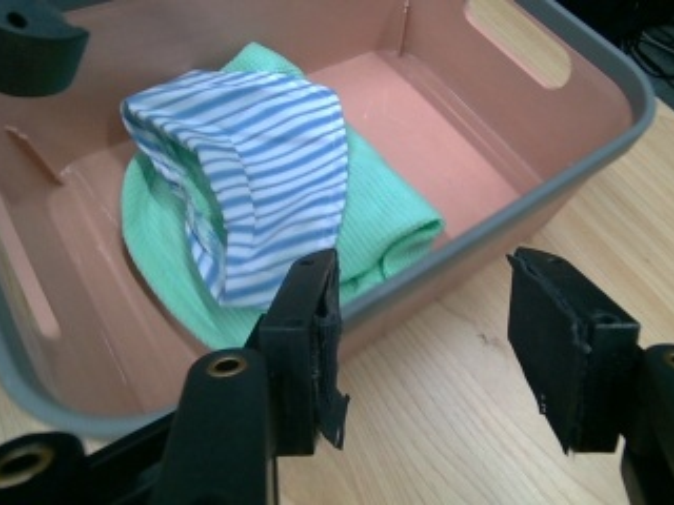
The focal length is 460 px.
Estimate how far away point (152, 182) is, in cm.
24.5
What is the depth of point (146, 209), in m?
0.235
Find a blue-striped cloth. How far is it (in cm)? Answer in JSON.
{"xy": [241, 135], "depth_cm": 23.7}
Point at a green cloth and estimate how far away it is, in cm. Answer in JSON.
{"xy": [392, 226], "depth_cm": 22.4}
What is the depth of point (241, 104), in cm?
24.2
